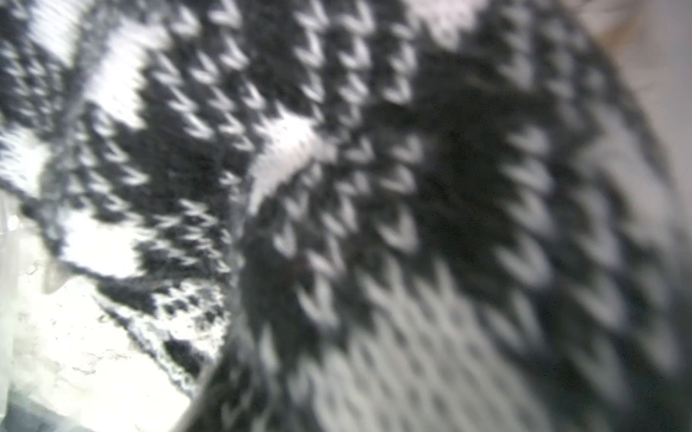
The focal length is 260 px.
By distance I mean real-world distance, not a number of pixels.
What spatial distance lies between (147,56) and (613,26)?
0.436 ft

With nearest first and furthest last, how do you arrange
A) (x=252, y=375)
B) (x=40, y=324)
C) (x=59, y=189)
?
(x=252, y=375) → (x=59, y=189) → (x=40, y=324)

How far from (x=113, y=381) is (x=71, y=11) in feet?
0.874

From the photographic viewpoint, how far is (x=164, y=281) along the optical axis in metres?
0.090

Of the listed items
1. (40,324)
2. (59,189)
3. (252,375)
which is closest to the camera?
(252,375)

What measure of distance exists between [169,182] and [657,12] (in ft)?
0.491

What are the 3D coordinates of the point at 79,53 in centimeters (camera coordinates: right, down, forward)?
(-6.9, -4.0, 6.7)

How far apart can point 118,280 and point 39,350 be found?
28.1 centimetres

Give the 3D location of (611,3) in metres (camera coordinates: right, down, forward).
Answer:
(0.082, -0.061, 0.077)

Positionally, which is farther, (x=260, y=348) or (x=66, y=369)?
(x=66, y=369)

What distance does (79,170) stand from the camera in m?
0.070

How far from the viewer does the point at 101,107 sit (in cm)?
6.4

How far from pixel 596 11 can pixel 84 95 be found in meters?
0.147

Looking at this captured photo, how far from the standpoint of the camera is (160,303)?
0.312 feet

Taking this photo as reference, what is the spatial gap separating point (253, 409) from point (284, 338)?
0.042 ft

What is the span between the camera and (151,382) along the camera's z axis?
0.210m

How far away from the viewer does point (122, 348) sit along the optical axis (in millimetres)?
208

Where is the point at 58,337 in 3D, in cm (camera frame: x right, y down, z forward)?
(-24.7, 9.7, 23.0)

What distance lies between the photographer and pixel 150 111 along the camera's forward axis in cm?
6.4

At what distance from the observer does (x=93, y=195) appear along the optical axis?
2.83 inches

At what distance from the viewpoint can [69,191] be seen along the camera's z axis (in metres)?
0.072

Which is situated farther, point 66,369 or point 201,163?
point 66,369
